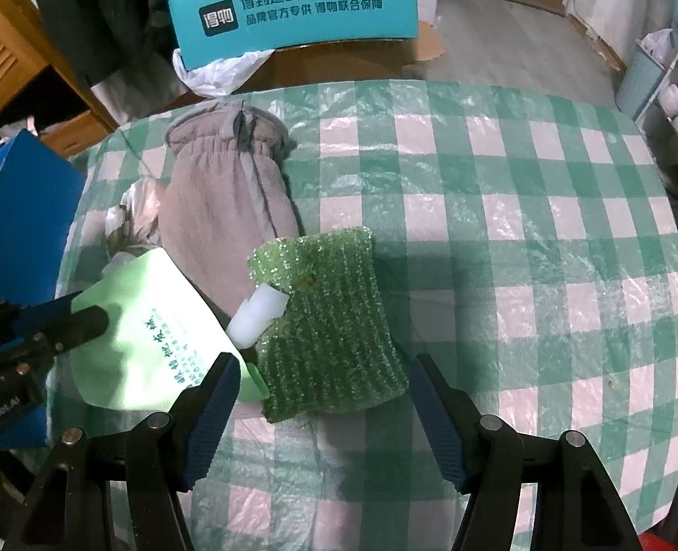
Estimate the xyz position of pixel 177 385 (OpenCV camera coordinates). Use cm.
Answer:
(-9.0, 6.2, 15.2)

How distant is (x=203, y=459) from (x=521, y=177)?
26.2 centimetres

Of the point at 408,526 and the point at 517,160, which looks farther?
the point at 517,160

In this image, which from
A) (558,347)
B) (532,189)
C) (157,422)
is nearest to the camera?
(157,422)

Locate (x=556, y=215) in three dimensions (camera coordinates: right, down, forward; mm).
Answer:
(170, -47, 198)

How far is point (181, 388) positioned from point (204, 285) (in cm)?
6.3

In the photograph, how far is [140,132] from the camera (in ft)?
0.826

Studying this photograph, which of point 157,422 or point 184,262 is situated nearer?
point 157,422

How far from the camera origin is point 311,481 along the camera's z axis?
6.56 inches

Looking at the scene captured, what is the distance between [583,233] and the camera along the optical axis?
0.624 feet

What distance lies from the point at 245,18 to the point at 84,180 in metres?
0.300

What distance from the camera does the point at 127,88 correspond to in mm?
530

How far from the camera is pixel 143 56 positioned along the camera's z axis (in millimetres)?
381

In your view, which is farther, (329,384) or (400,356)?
(400,356)

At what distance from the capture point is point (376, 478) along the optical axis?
16.4cm

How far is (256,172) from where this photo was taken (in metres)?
0.187

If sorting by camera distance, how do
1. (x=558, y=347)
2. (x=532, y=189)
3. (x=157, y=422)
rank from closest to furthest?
1. (x=157, y=422)
2. (x=558, y=347)
3. (x=532, y=189)

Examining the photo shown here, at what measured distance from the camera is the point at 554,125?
0.206 m

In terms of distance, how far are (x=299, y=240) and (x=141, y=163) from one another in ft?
0.649

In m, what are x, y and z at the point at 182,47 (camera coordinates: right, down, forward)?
(-0.228, -0.343, 0.333)

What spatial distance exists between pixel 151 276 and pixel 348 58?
426mm

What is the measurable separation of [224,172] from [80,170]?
0.834ft

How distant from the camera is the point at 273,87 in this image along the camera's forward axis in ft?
1.450
